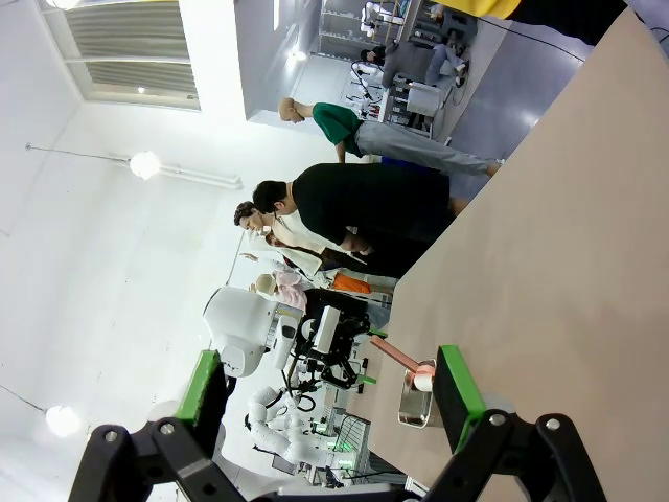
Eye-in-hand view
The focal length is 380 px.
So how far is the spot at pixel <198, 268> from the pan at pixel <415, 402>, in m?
approximately 3.72 m
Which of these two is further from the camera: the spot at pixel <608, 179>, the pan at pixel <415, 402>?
the pan at pixel <415, 402>
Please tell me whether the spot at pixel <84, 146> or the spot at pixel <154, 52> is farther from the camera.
the spot at pixel <84, 146>
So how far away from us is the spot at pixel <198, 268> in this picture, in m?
approximately 4.05 m
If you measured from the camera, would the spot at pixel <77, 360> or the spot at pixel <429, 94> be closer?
the spot at pixel <77, 360>
